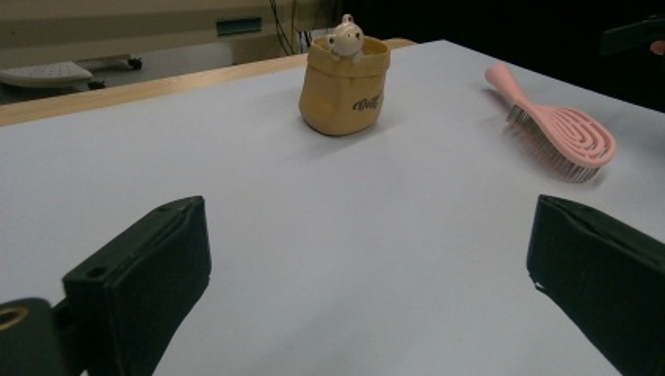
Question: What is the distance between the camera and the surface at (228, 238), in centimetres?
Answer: Looks like 22.0cm.

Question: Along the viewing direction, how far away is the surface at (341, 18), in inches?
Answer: 67.3in from the camera.

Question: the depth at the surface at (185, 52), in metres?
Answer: It's about 2.120m away.

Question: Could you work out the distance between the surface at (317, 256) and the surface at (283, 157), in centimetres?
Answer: Around 11.3cm.

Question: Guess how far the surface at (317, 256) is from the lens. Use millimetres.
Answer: Estimated at 217mm.

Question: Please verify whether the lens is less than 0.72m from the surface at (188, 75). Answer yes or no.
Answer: yes

